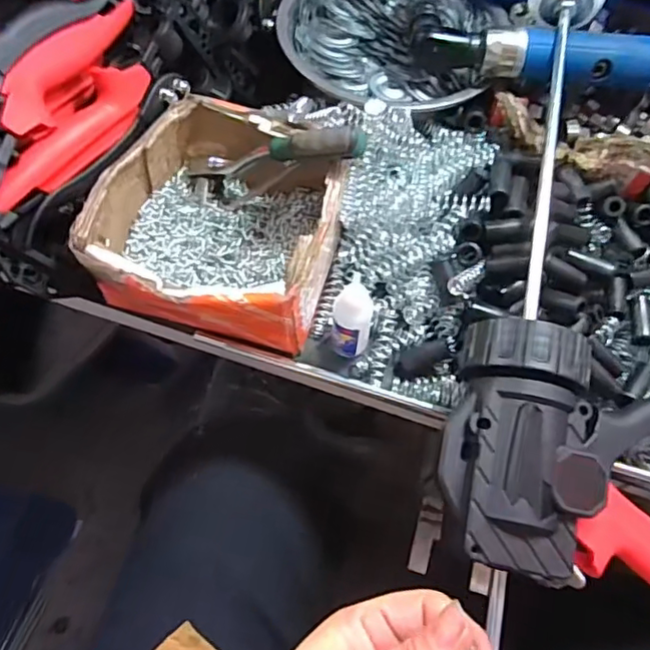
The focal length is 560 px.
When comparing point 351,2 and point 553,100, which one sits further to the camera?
point 351,2

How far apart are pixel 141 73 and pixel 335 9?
19.5 centimetres

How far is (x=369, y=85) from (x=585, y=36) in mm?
161

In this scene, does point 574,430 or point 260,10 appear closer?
point 574,430

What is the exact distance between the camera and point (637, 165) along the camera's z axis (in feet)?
1.324

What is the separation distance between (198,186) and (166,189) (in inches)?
0.94

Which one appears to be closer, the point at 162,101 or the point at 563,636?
the point at 162,101

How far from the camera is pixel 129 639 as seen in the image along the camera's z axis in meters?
0.403

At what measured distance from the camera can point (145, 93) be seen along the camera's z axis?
385 millimetres

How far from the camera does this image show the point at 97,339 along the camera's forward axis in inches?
31.30

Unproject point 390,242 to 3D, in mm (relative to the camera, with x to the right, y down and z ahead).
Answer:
(46, -58, 392)

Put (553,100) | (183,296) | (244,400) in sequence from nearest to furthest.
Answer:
(183,296), (553,100), (244,400)

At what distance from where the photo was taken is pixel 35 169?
1.103ft

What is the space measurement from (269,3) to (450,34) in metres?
0.160

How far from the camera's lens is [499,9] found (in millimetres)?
472

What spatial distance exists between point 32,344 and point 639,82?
752 millimetres

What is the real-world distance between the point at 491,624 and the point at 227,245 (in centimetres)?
29.5

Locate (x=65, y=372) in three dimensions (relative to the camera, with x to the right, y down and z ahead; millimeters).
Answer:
(-357, 65, 779)

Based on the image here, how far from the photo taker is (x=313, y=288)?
37.3cm

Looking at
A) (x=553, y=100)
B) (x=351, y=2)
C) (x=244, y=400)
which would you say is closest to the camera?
(x=553, y=100)

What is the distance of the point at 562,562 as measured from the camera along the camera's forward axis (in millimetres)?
276

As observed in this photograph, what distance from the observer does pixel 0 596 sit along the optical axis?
0.754 meters

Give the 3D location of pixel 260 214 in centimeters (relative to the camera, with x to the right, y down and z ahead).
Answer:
(-5.0, -8.5, 43.2)
